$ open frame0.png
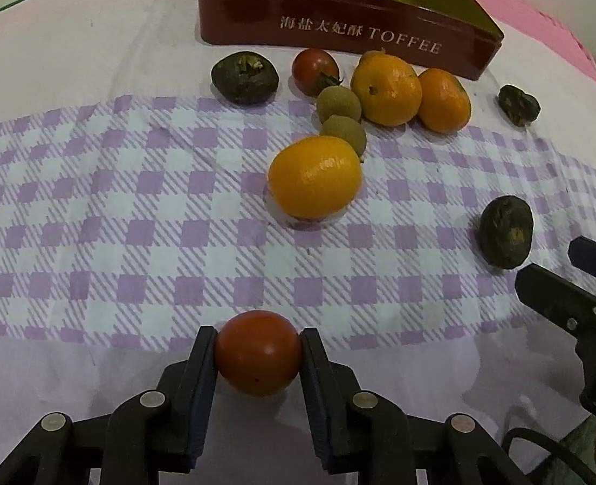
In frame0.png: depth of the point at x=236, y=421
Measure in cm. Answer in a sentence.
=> The point at x=236, y=421 has a depth from the camera of 11.6 centimeters.
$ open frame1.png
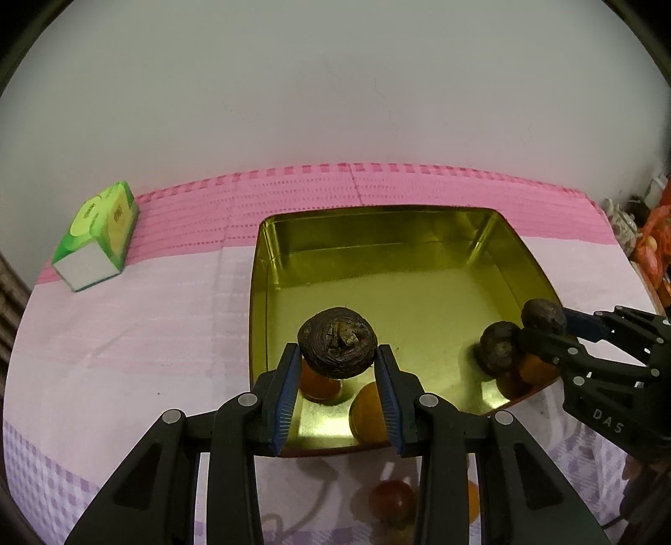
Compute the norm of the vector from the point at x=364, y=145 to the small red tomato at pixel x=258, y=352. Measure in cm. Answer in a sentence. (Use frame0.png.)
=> In the real scene, the point at x=364, y=145 and the small red tomato at pixel x=258, y=352 are separated by 10.9 centimeters, point to point.
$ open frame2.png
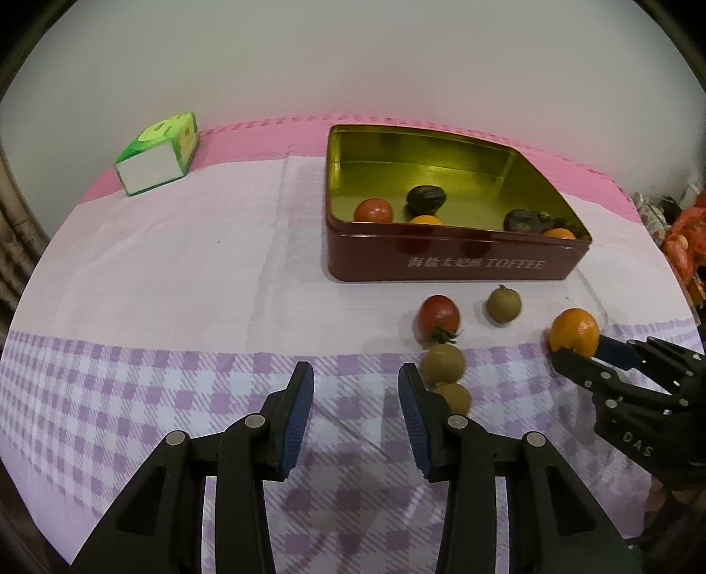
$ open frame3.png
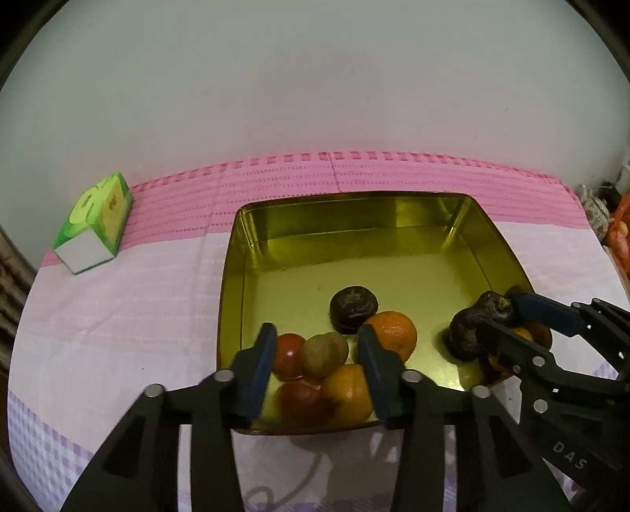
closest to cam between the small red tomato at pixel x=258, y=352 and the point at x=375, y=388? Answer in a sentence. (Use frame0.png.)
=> Looking at the small red tomato at pixel x=258, y=352 and the point at x=375, y=388, what sits nearer the lens is the small red tomato at pixel x=258, y=352.
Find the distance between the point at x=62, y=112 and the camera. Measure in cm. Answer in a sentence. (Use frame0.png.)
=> The camera's distance to the point at x=62, y=112 comes out to 15.2 centimeters.
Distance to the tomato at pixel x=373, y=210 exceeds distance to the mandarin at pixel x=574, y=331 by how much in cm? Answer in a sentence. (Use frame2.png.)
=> The tomato at pixel x=373, y=210 is farther from the camera than the mandarin at pixel x=574, y=331 by 6.1 centimeters.
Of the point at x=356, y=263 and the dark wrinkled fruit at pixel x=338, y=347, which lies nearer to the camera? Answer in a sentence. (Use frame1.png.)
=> Of the dark wrinkled fruit at pixel x=338, y=347 and the point at x=356, y=263, the one nearer the lens is the dark wrinkled fruit at pixel x=338, y=347.
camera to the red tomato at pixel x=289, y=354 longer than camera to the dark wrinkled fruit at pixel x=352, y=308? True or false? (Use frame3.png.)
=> false
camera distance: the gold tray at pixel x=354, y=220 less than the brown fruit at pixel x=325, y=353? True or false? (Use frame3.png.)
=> false
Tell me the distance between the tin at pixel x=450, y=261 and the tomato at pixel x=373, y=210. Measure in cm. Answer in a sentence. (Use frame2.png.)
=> A straight line from the tin at pixel x=450, y=261 to the tomato at pixel x=373, y=210 would be 6.9 centimeters long.
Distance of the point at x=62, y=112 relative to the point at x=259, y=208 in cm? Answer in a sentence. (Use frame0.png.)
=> As the crow flies, the point at x=259, y=208 to the point at x=62, y=112 is 13.9 centimeters.
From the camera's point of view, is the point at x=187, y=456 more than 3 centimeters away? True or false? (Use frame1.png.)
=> true
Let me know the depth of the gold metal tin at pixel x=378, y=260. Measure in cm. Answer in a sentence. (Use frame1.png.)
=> Looking through the camera, the gold metal tin at pixel x=378, y=260 is about 23.9 centimeters away.
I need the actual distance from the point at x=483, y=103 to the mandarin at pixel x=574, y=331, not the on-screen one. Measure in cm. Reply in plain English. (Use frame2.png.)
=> Straight-line distance, the point at x=483, y=103 to the mandarin at pixel x=574, y=331: 43.3 centimeters.
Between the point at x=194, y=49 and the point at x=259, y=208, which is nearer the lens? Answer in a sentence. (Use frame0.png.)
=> Of the point at x=194, y=49 and the point at x=259, y=208, the one nearer the lens is the point at x=259, y=208.
